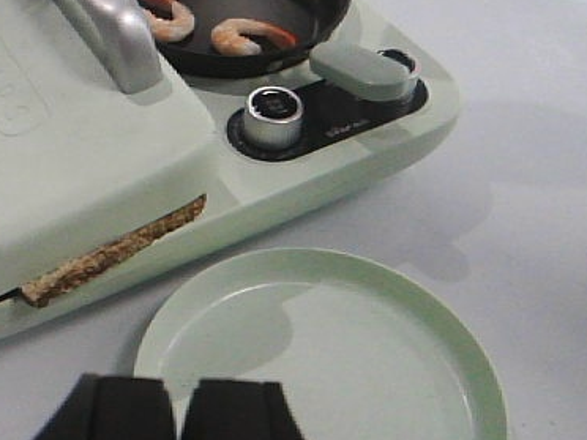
If someone viewed this photo upside down, would the silver knob at (273,109) look lower than the shrimp at (232,41) to them?
[A] no
[B] yes
[A] no
Which edge of the photo, right or left, is the pale green plate at (390,382) farther from?
[A] left
[B] right
[A] left
